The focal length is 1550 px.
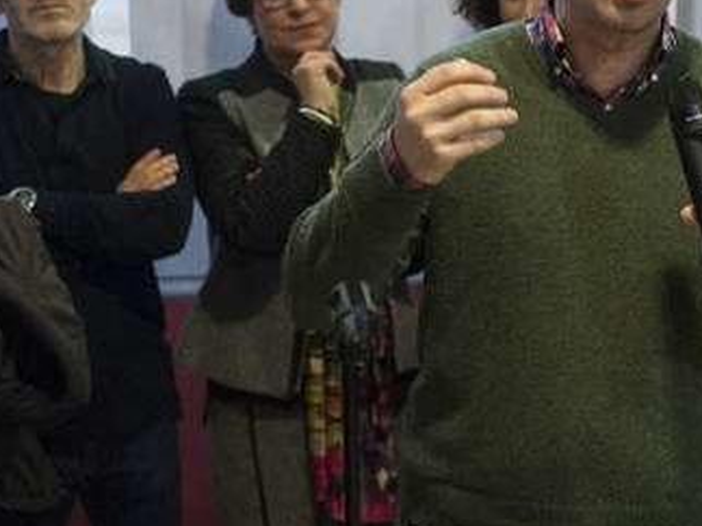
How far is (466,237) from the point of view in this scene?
1.69 meters

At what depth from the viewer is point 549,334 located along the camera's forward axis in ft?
5.45

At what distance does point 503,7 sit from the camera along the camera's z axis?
8.96 feet

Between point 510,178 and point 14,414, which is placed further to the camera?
point 14,414

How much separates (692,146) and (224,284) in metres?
1.24

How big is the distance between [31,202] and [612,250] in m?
1.18

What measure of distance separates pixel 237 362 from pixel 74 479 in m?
0.33

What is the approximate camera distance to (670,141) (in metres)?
1.68

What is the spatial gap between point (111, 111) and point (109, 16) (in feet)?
1.52

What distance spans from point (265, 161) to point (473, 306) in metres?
0.86

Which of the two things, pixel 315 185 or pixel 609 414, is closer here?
pixel 609 414

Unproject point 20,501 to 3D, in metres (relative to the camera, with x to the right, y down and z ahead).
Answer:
(-0.51, 0.37, 2.52)

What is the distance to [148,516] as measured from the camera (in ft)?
9.05

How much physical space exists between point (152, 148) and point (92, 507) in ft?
2.09

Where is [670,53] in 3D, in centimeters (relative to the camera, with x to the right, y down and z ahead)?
(36, -24, 172)

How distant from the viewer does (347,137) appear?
2550 mm

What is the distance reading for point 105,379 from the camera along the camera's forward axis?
2.66 m

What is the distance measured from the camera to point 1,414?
2462 mm

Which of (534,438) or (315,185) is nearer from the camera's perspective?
(534,438)

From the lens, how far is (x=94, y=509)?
2.77 meters

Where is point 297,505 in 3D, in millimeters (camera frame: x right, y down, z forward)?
(-87, 413, 2696)
